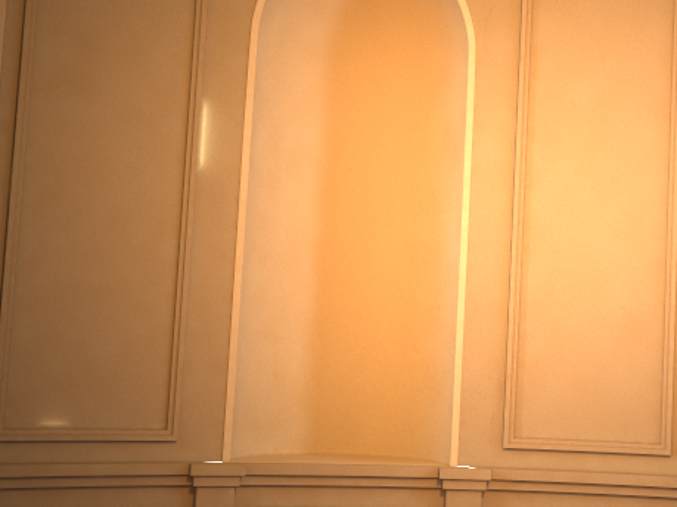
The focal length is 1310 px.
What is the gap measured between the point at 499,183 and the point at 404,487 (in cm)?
134

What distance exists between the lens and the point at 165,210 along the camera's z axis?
17.7ft

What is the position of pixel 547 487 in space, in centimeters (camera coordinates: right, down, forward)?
(87, 98, 544)

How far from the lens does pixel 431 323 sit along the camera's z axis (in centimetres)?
579

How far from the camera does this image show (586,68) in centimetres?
556

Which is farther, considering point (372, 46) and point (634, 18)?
point (372, 46)

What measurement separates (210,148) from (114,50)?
53cm

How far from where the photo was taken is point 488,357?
18.1 feet

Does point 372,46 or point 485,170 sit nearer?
point 485,170

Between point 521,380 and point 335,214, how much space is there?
1170 millimetres

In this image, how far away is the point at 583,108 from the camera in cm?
555

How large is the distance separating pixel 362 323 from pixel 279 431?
597 millimetres

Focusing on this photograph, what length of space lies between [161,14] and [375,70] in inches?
42.7

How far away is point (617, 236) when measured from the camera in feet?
18.0

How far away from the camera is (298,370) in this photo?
5909mm

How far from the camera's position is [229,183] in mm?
5463

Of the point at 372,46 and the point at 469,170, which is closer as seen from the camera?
the point at 469,170

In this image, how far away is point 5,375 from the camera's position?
510cm

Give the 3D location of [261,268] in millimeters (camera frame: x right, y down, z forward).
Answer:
(-324, 66, 5776)

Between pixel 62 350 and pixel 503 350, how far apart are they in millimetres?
1761

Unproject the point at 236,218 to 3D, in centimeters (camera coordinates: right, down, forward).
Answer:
(-41, -14, 546)
